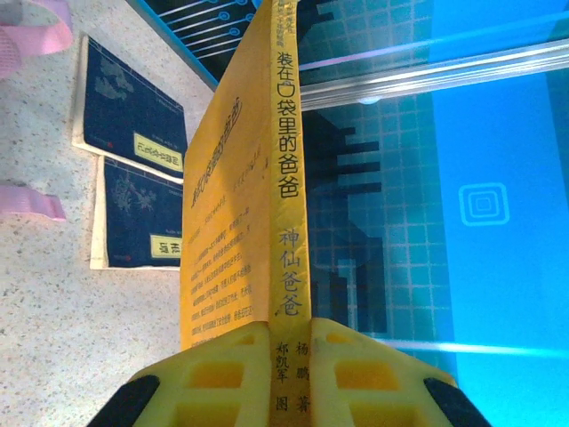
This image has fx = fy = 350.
### Point (472, 265) is how far from the camera? Answer in cm.
59.5cm

### Judging from the image, how far is point (276, 173) from point (257, 241)? Answer in cm.
2.8cm

### Point (322, 149) closer than 200cm to the lens?
yes

### Quick one: depth of point (276, 173)? Answer in cm.
10.3cm

### Say whether point (257, 241) sits closer to the lens than point (105, 268) does.
yes

### Do you think point (563, 316) or point (118, 298) is closer to the camera?
point (118, 298)

### Distance of point (563, 316) relative to point (118, 298)? Answer in cm.
64.8cm

### Calculate the distance from point (472, 265) to point (105, 268). Answer in cm.
56.7cm

